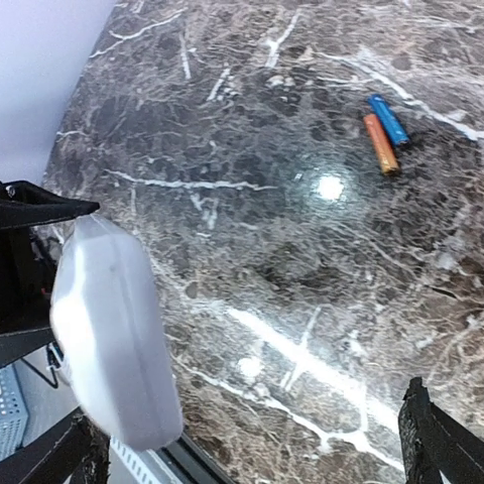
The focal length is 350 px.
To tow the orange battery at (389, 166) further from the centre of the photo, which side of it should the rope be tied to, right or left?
right
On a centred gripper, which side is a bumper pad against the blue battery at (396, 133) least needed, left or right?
left
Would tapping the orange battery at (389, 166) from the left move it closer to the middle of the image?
no
